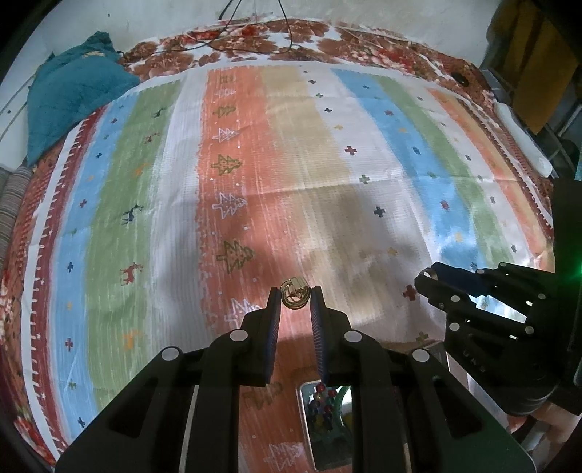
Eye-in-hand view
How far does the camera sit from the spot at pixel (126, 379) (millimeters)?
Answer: 159 millimeters.
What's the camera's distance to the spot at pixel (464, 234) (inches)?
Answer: 11.3 inches.
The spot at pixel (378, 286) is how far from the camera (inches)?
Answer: 9.5 inches.
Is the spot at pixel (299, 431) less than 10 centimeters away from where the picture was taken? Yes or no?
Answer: No.
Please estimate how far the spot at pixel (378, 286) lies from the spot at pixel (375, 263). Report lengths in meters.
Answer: 0.029 meters.
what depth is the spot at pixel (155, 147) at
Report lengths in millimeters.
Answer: 294 millimeters.
